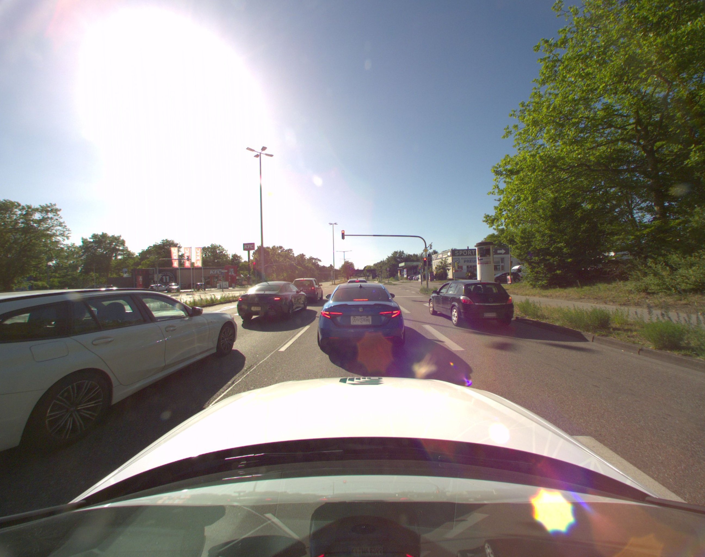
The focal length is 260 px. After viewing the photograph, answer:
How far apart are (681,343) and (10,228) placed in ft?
113

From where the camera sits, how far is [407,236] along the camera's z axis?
25.2m

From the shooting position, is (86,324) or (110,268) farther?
(110,268)

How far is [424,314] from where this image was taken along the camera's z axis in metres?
11.0

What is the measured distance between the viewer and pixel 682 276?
9.00 m

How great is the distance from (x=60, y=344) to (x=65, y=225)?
30685 millimetres

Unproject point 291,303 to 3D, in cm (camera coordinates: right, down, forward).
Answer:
(-254, 101, 1023)

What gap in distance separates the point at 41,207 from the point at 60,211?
3.37ft

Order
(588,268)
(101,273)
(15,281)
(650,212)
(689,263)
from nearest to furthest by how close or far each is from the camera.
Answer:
(689,263) → (650,212) → (588,268) → (15,281) → (101,273)

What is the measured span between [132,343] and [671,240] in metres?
15.7

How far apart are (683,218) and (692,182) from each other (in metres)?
3.12

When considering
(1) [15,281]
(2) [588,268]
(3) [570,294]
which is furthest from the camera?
(1) [15,281]

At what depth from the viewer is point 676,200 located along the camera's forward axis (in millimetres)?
11178

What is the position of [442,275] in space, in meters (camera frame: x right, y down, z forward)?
(17.47, -0.39, 54.44)

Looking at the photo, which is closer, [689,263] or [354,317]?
[354,317]

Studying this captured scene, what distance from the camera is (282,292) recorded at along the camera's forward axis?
975cm

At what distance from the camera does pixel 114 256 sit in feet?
253

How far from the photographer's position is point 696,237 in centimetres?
917

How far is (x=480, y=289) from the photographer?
7.81 m

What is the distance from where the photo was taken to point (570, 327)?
278 inches

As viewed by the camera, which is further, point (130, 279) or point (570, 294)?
point (130, 279)

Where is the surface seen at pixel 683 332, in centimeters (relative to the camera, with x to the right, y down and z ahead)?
(641, 108, 519)

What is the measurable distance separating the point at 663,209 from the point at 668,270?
402cm
